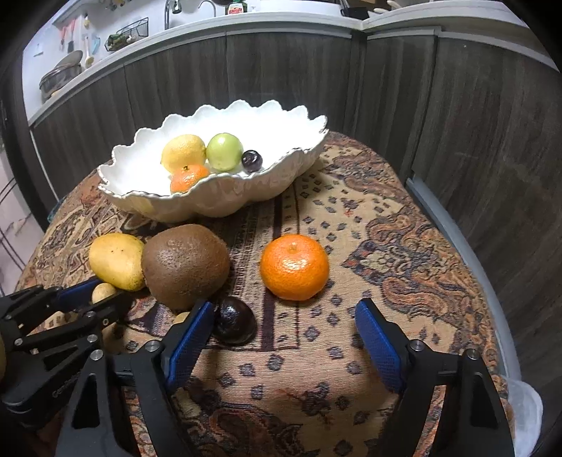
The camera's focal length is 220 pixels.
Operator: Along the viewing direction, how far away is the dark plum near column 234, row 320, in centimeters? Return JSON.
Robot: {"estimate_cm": 11.5}
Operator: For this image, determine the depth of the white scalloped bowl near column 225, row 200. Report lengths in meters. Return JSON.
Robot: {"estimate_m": 0.155}
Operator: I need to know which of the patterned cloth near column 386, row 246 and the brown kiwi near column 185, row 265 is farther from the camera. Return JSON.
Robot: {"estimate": "patterned cloth"}
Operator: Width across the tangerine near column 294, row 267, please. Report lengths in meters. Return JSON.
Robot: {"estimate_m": 0.044}
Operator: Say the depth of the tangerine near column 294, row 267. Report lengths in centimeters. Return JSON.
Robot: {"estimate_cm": 12.8}
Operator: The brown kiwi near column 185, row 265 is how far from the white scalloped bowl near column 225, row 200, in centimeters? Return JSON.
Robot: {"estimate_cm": 5.9}
